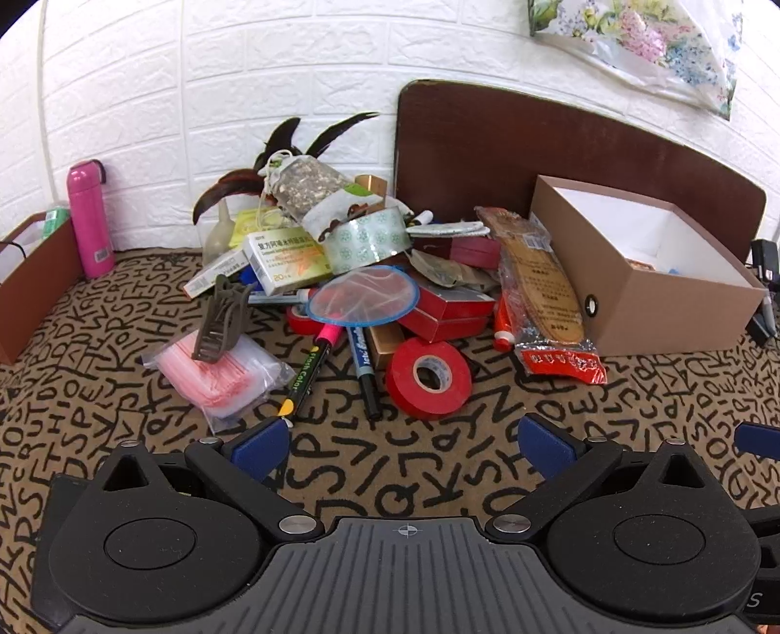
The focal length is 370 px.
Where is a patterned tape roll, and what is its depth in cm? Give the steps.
Location: (378, 236)
Opposite edges: (326, 255), (405, 227)
Apparent size = √((405 - 326)² + (255 - 227)²) = 84 px
Real size ≈ 8.5 cm
Depth = focal length · real size / apparent size = 370 · 8.5 / 84 = 37.4 cm
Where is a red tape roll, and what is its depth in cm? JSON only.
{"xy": [420, 401], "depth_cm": 29.6}
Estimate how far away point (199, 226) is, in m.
0.52
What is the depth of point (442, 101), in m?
0.43
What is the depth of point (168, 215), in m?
0.50
